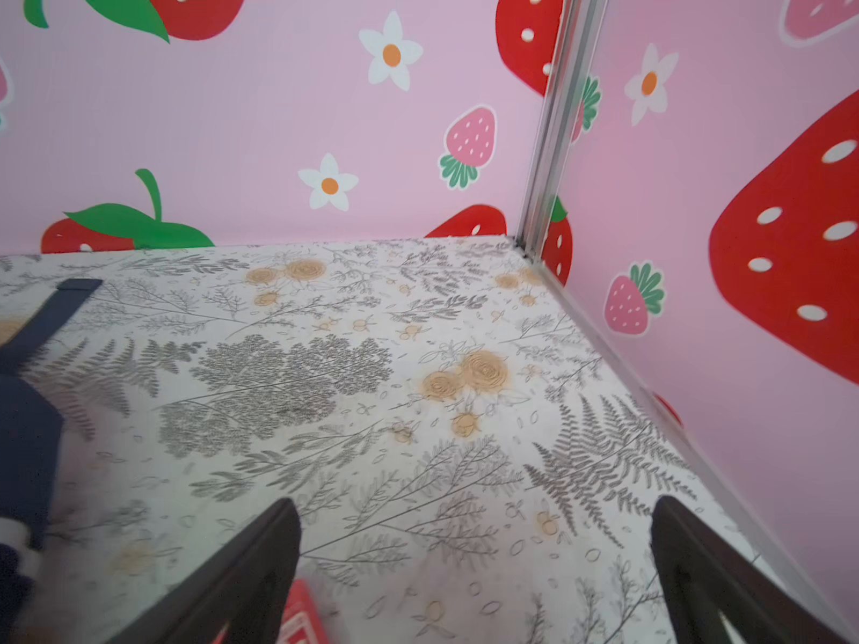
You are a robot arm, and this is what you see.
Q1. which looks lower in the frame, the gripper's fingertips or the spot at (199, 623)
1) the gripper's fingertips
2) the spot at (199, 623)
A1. 2

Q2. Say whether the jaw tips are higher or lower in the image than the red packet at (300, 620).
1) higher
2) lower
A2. 1

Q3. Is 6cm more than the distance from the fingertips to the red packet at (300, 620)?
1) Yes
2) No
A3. 2

